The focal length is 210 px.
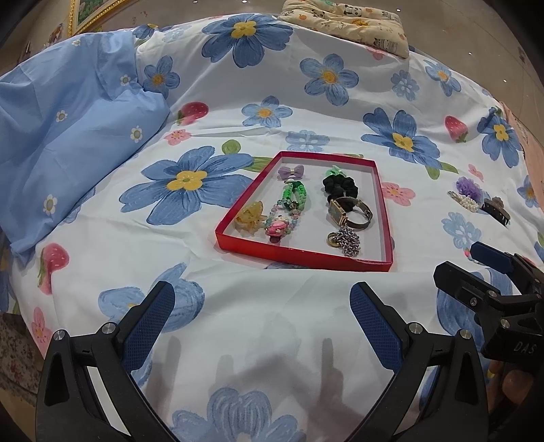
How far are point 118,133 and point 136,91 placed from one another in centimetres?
24.9

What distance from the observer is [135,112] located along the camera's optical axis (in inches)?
18.71

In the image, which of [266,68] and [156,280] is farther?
[266,68]

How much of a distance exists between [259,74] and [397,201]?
511 mm

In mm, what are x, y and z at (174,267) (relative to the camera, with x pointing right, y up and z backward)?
(-97, -49, -214)

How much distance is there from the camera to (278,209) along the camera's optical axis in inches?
12.66

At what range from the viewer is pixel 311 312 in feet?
0.492

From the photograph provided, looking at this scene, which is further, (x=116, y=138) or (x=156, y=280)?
(x=116, y=138)

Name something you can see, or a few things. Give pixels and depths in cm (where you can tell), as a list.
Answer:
- pearl clip (464,200)
- chain (347,240)
- shallow red tray (237,245): 24.9 cm
- light blue pillow (61,135)
- black scrunchie (340,186): 34.0 cm
- watch (351,211)

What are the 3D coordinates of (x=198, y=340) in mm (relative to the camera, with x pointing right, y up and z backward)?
(-46, -84, -130)

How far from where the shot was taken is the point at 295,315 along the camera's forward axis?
0.149 m

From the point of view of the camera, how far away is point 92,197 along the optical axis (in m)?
0.361

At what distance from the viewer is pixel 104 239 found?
0.269 metres

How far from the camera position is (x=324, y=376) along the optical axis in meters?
0.109

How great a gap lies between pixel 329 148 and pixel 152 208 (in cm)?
42.1

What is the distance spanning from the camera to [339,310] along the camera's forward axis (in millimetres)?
149

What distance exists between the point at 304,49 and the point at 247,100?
24.3 cm

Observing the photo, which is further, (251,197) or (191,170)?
(191,170)
